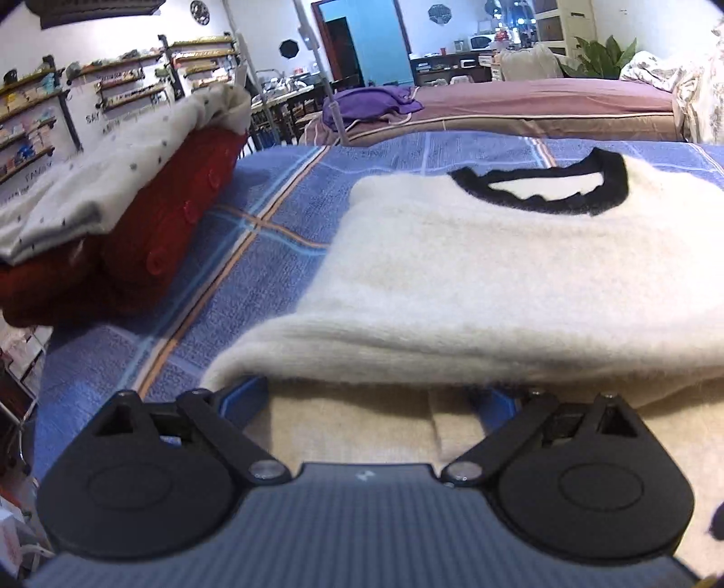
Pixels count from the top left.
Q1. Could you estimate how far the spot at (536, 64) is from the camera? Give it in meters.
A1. 1.738m

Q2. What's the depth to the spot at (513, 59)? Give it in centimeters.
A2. 200.0cm

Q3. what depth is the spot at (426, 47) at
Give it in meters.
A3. 4.407m

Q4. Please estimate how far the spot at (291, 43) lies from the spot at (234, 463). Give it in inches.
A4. 255.0in

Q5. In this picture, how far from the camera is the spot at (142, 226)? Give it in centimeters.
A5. 18.8cm

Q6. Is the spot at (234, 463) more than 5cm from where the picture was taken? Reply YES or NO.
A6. YES

